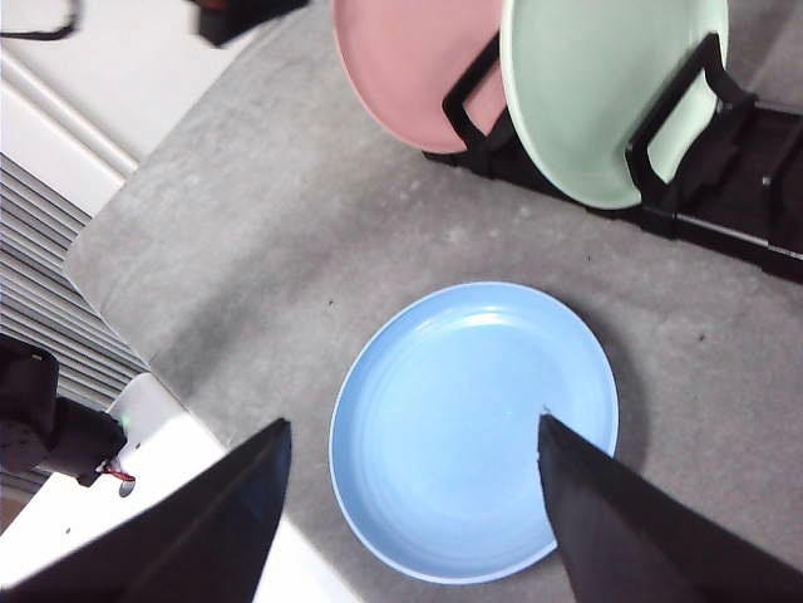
Query: With 20 cm more along my pointing direction, would I still be short of the pink plate at (409, 62)?
Result: yes
Query: What's nearer the fingertips, the rack at (740, 187) or the blue plate at (474, 427)?
Result: I'd say the blue plate.
Query: on the wrist cam picture how far up or down is the pink plate at (409, 62) from where the fingers aim
[centimeters]
Result: Should be 8.6 cm up.
